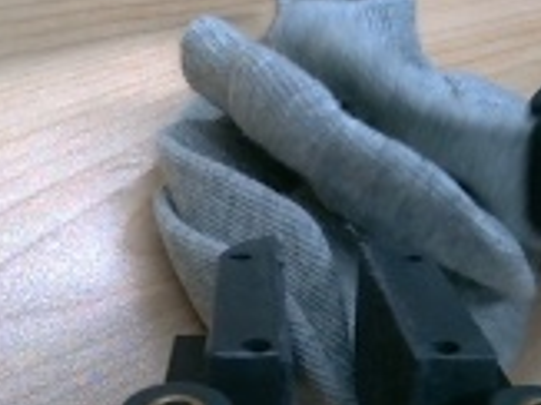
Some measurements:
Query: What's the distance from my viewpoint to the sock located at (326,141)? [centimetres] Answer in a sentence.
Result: The sock located at (326,141) sits 10.4 centimetres from the camera.
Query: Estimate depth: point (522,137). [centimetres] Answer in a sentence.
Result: From the viewpoint of this photo, point (522,137) is 10.7 centimetres away.
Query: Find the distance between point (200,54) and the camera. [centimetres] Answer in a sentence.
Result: Point (200,54) lies at roughly 11.2 centimetres from the camera.
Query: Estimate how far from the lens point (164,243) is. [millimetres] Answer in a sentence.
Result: Point (164,243) has a depth from the camera of 128 millimetres.
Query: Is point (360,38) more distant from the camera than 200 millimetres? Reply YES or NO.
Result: NO
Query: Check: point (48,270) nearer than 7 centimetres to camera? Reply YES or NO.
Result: NO
